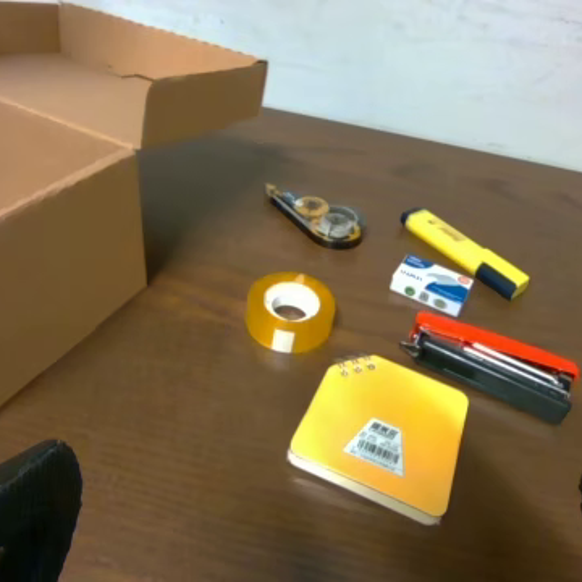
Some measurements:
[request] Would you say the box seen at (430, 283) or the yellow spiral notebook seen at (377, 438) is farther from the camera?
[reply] the box
